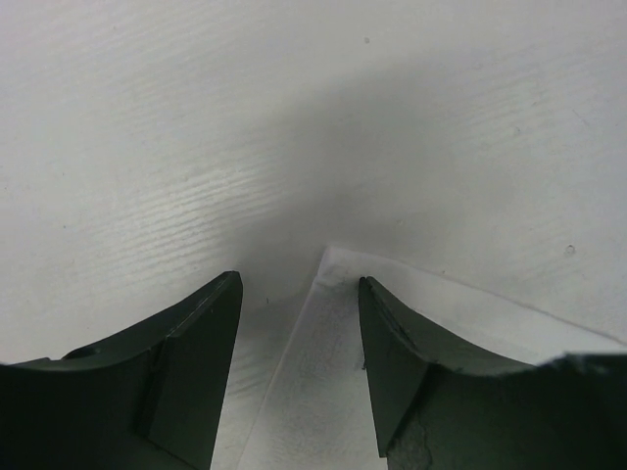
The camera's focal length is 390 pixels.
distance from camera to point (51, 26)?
About 0.142 metres.
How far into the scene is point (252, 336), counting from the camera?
About 0.159 metres.
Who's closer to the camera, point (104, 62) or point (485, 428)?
Point (485, 428).
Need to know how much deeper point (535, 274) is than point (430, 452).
About 0.092 metres.
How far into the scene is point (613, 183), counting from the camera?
About 0.155 metres.
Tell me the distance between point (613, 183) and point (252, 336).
About 0.160 metres.
